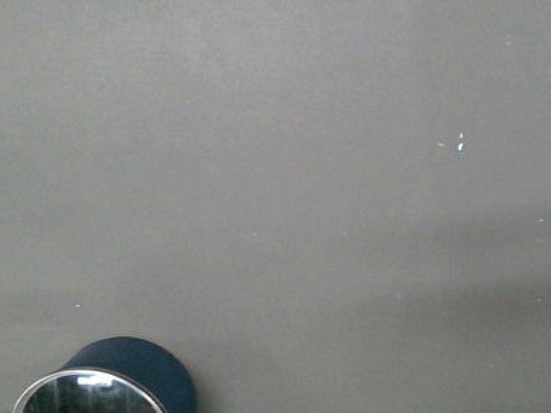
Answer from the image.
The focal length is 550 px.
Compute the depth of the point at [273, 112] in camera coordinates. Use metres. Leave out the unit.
0.556
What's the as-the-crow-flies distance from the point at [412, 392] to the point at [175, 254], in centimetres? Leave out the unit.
30.4
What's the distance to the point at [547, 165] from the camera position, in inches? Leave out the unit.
20.5
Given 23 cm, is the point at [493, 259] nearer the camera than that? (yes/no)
no
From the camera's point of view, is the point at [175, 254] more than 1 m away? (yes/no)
no
